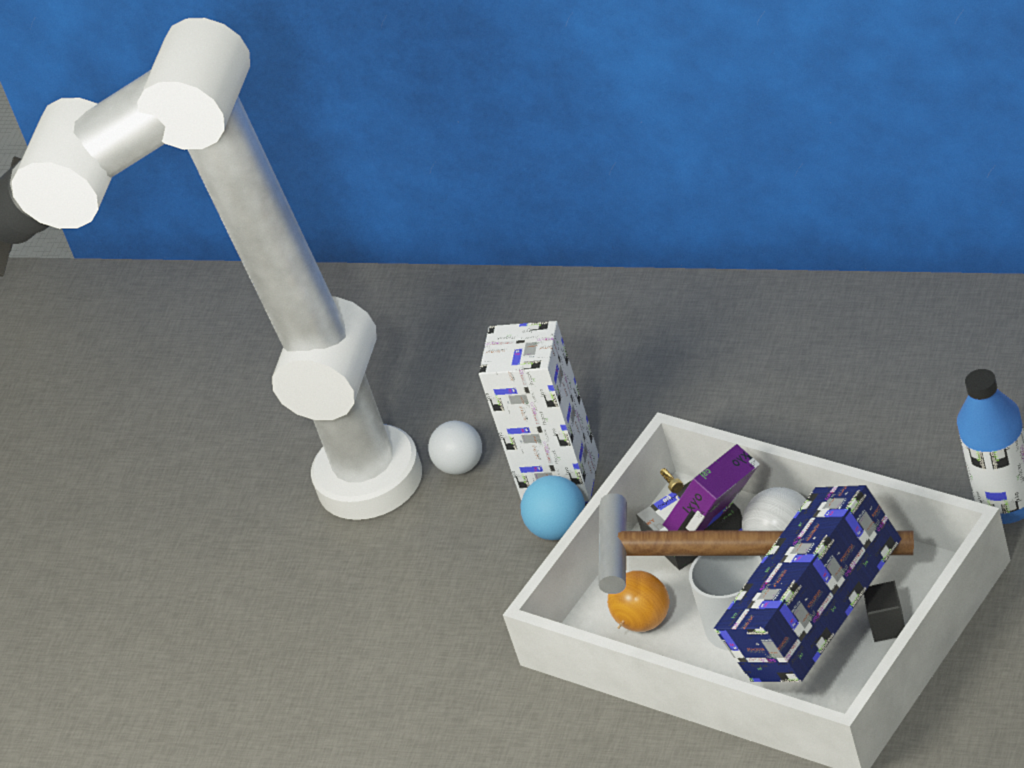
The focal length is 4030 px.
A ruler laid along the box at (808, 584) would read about 0.21 m.
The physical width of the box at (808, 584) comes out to 0.10 m.
